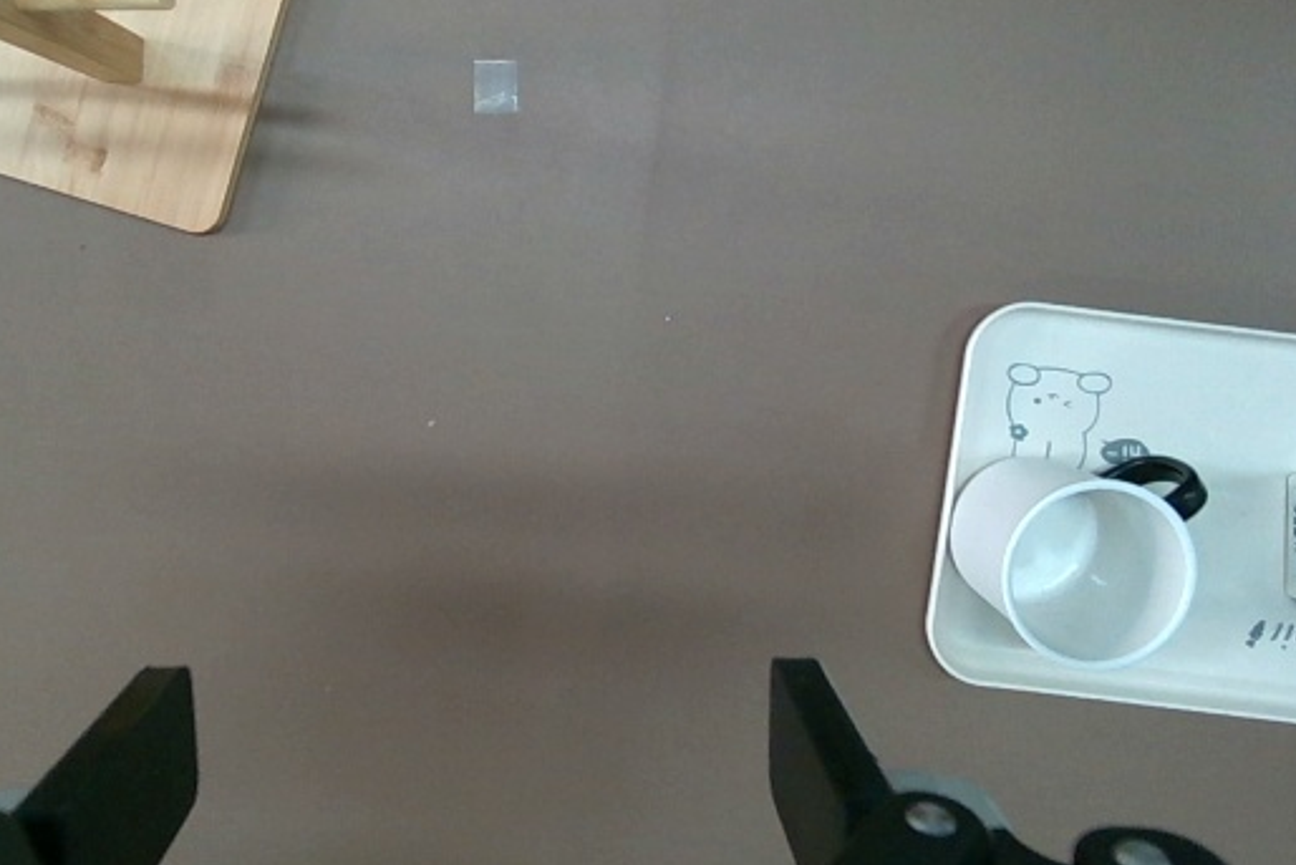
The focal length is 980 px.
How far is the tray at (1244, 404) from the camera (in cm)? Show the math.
True size ≈ 22.1 cm
Opposite edges: (1133, 703), (1179, 320)
Apparent size = sqrt((1179 - 1133)^2 + (703 - 320)^2) = 386 px
Distance from the camera = focal length * true size / apparent size = 980 * 22.1 / 386 = 56.1 cm
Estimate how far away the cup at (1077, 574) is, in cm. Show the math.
True size ≈ 9.8 cm
Opposite edges: (1077, 472), (1077, 664)
Apparent size = 664 - 472 = 192 px
Distance from the camera = focal length * true size / apparent size = 980 * 9.8 / 192 = 50.0 cm
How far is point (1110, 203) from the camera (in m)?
0.55
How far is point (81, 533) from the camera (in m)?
0.56
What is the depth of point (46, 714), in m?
0.56
